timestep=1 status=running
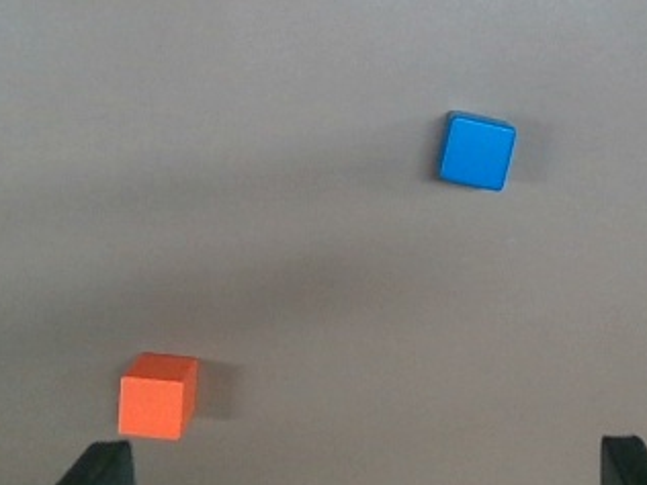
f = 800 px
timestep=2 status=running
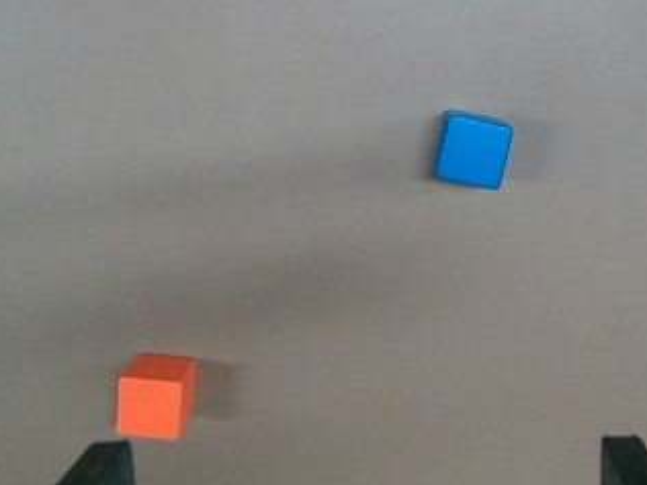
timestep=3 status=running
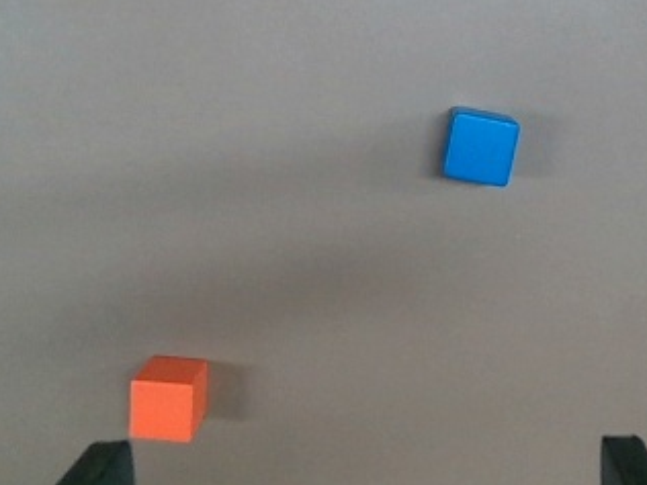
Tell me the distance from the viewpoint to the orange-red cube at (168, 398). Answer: Roughly 63 centimeters
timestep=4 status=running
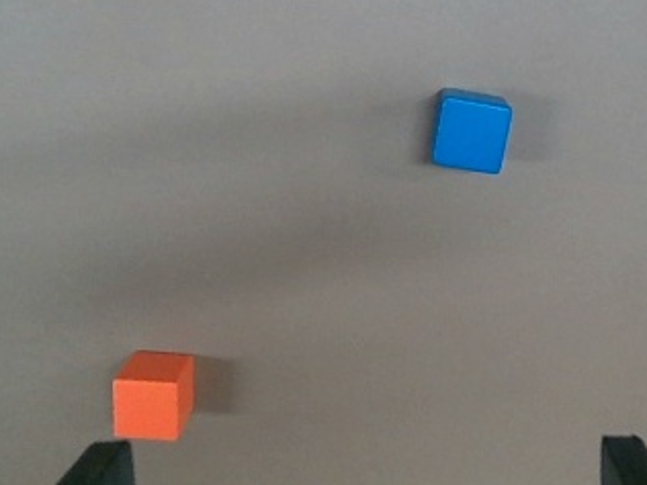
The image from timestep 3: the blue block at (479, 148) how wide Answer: Roughly 5 centimeters
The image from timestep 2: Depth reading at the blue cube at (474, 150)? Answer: Roughly 60 centimeters
